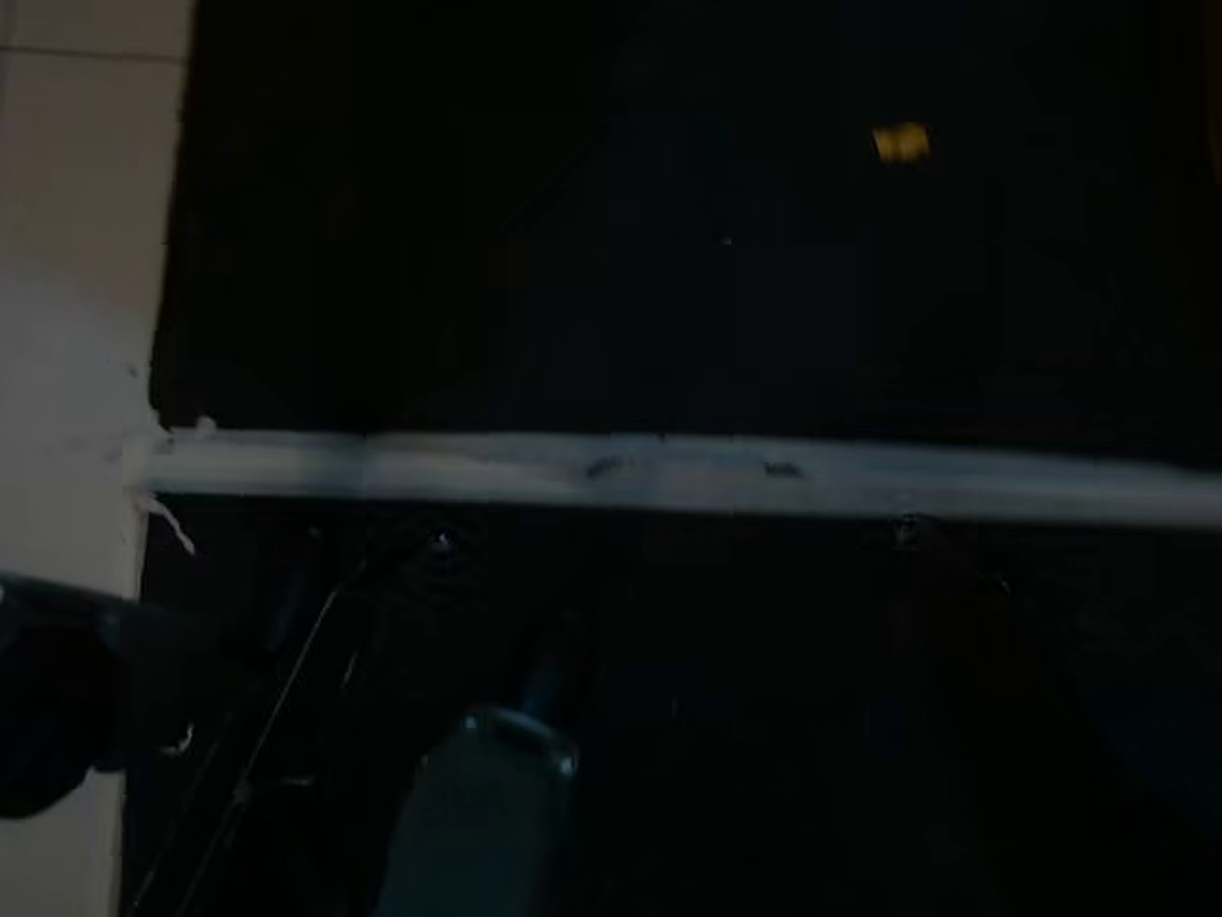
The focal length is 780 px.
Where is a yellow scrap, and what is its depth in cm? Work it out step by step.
Pixel: (900, 140)
Endpoints: (873, 143), (928, 143)
Size in the image = 928 − 873 = 55 px
Actual size ≈ 4.7 cm
Distance = focal length × actual size ÷ size in the image = 780 × 4.7 ÷ 55 = 66.7 cm
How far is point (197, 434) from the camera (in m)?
0.66
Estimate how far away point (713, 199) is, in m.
0.66
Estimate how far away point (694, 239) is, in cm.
65.5
